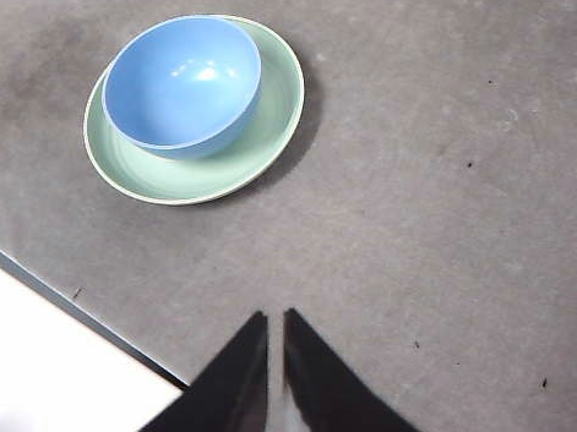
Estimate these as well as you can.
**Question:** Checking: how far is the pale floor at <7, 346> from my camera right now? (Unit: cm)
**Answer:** 43.6

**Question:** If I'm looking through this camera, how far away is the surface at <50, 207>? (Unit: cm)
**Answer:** 48.6

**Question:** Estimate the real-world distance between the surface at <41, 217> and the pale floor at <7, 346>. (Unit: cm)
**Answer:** 11.3

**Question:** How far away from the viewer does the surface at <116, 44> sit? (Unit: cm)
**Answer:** 55.7

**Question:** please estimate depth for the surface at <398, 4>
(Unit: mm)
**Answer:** 517

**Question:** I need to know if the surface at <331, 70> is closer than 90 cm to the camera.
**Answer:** Yes

